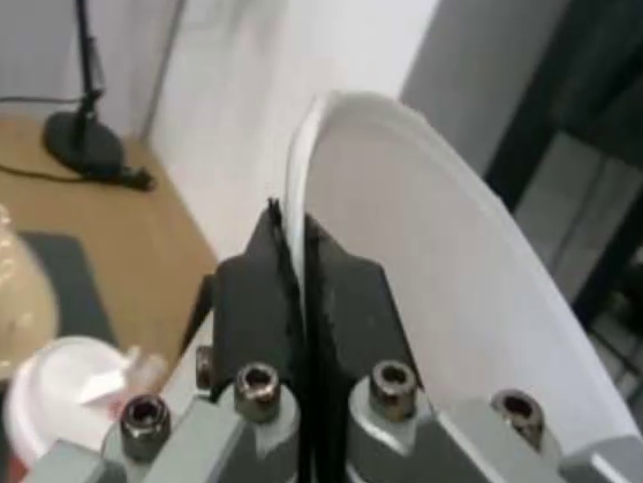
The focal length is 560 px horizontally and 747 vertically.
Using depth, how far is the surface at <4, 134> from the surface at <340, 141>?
85.7 cm or so.
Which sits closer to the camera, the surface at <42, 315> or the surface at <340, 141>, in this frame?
The surface at <340, 141> is closest.
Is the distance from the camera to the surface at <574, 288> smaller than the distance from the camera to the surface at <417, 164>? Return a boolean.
False
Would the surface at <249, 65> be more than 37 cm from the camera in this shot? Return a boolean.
True
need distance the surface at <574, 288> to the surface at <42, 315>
It comes to 100.6 cm.
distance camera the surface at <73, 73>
Roughly 133.4 cm.
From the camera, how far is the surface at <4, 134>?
That's 85.8 cm.
